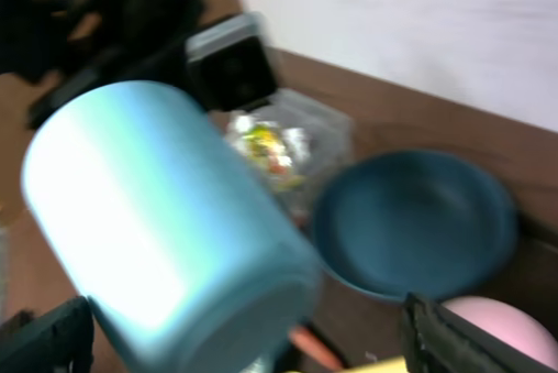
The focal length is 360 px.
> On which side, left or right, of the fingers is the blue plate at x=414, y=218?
right
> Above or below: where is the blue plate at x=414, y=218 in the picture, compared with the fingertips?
above
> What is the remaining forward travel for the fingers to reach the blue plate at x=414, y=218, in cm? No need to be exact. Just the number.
31
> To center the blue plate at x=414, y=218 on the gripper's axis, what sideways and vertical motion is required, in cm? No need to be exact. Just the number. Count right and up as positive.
21, -14
